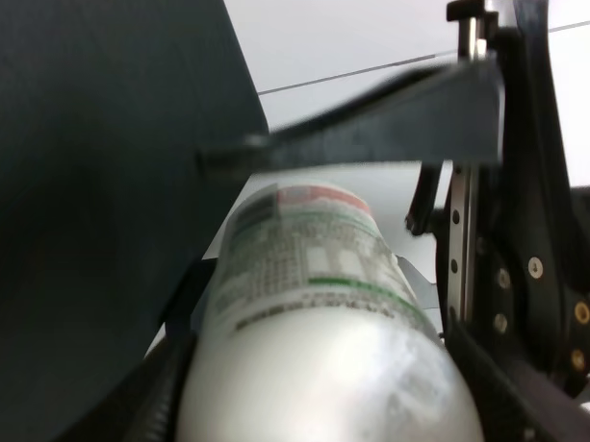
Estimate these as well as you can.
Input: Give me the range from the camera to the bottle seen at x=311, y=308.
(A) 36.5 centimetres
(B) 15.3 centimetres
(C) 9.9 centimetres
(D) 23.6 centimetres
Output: (C) 9.9 centimetres
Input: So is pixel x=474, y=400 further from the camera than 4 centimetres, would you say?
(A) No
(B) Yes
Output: (B) Yes
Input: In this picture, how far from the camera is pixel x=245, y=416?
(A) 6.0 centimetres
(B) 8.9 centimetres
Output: (B) 8.9 centimetres
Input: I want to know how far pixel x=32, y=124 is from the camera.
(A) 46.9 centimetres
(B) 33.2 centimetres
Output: (B) 33.2 centimetres
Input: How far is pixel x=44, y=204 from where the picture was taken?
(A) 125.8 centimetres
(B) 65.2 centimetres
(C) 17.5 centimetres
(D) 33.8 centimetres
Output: (D) 33.8 centimetres
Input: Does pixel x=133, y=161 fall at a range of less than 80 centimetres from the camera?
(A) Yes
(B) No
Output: (A) Yes
